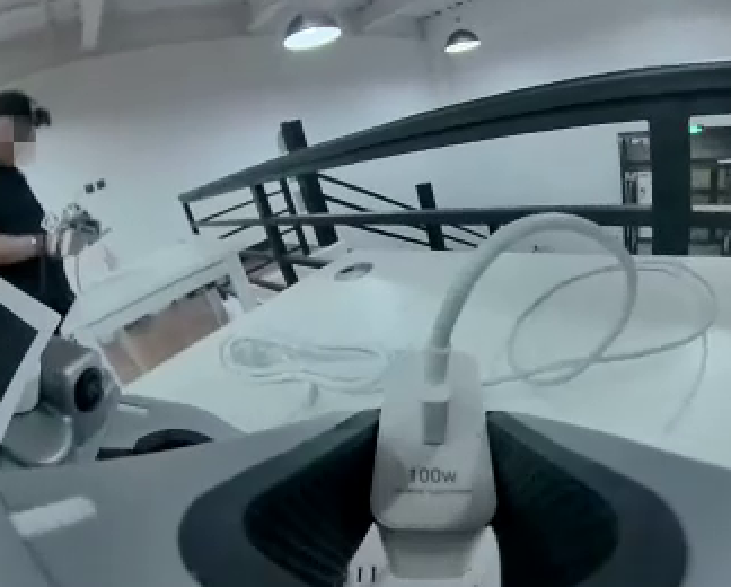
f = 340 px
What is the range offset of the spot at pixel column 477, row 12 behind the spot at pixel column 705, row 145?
Estimated 1.31 m.

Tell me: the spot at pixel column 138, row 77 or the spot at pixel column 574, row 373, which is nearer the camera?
The nearer one is the spot at pixel column 574, row 373.

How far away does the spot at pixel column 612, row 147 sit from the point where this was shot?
It's about 3.79 m away.

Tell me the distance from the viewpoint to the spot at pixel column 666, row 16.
Depth: 2.40 m.

